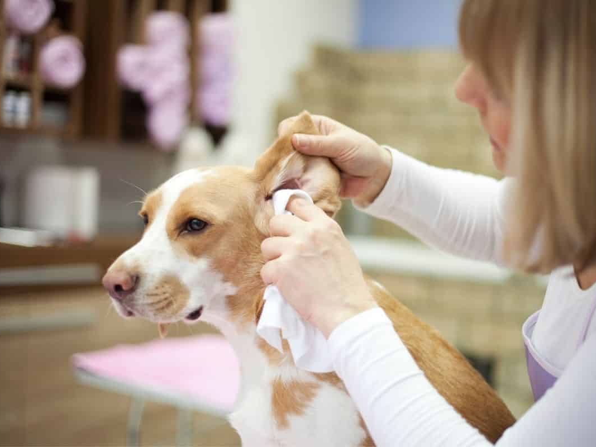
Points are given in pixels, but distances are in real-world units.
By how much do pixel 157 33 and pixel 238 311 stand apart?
8.33ft

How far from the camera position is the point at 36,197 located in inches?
108

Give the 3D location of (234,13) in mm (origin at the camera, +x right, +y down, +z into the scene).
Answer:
(-393, -1308, 4008)

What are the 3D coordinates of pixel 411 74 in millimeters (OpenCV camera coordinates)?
(844, -1102, 4736)

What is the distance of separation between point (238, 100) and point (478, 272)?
6.22 ft

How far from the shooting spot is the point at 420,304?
3849 millimetres

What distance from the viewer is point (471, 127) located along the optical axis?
442 centimetres

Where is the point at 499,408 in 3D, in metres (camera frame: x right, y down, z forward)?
(0.27, 0.25, 0.85)

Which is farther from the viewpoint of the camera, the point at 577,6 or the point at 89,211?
the point at 89,211

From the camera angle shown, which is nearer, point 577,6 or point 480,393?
point 577,6

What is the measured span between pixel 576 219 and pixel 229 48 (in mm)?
3213

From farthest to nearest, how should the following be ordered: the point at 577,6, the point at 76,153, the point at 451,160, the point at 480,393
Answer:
the point at 451,160 → the point at 76,153 → the point at 480,393 → the point at 577,6

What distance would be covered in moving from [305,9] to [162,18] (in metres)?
1.83

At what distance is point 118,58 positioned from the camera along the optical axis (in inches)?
116

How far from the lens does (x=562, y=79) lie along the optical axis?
550 mm

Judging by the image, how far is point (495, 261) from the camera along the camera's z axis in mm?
1085

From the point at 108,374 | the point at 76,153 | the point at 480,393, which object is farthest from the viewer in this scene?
the point at 76,153

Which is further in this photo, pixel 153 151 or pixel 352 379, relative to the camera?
pixel 153 151

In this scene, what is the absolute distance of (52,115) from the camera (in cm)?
278

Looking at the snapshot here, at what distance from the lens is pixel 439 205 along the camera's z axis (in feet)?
3.32

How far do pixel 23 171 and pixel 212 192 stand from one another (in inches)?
92.7

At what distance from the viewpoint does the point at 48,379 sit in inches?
95.6

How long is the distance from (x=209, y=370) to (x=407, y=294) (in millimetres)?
2136
